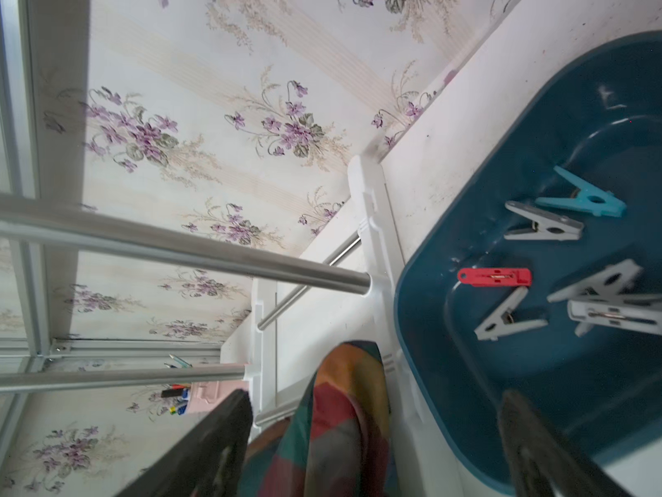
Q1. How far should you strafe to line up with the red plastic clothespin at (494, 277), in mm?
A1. Right: 102mm.

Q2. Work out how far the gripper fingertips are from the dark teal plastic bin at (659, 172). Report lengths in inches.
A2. 8.9in.

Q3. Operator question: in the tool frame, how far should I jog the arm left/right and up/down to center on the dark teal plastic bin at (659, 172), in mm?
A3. Right: 185mm, then up: 47mm.

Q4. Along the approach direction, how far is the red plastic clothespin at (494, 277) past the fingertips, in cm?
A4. 13.9cm.

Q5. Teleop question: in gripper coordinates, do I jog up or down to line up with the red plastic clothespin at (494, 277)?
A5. Down.

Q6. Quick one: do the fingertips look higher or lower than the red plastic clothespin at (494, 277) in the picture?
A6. Lower.

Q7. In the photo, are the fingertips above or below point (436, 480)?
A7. Above.

